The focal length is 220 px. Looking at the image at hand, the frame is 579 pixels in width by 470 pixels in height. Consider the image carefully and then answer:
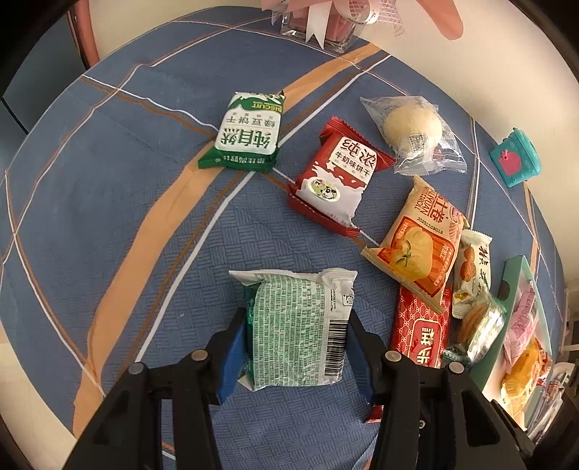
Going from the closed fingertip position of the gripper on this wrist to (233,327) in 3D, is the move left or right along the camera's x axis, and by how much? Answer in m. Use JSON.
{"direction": "left", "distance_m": 0.028}

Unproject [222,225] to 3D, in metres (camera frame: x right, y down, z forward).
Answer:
(-0.046, -0.019, 0.138)

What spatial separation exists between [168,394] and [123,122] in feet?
0.76

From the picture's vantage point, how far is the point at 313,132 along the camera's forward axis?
0.17 meters

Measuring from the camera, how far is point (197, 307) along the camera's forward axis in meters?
0.12

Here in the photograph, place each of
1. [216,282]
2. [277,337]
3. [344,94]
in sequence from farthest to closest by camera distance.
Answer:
[344,94], [216,282], [277,337]

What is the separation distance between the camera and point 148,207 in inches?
5.13

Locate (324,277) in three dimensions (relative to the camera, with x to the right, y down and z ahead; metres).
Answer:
(0.017, 0.013, 0.118)

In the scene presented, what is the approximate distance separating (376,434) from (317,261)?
147 mm

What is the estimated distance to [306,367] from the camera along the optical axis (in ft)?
0.33

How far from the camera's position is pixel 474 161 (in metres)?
0.21

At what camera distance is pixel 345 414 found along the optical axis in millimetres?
124

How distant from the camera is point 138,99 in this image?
149 millimetres

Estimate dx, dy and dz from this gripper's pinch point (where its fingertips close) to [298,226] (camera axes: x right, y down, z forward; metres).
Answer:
(0.004, -0.053, 0.017)

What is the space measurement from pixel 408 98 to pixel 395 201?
0.10 metres

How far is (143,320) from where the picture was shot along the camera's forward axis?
11.5cm

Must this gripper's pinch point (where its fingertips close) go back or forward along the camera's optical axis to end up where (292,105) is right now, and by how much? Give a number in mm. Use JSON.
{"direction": "forward", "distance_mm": 43}

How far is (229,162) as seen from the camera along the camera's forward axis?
5.55 inches

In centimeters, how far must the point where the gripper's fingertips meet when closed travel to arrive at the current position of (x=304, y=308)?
2.8

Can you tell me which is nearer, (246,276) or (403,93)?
(246,276)

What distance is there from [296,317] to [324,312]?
0.54 inches

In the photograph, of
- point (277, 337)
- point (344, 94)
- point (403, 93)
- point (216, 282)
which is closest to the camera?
point (277, 337)

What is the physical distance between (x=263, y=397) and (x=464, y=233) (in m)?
0.22

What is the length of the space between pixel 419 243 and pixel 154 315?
0.584 feet

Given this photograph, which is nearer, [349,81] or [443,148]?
[443,148]

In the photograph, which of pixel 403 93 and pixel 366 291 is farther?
pixel 403 93

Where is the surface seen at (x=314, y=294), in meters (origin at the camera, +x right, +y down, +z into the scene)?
(0.010, 0.020, 0.106)
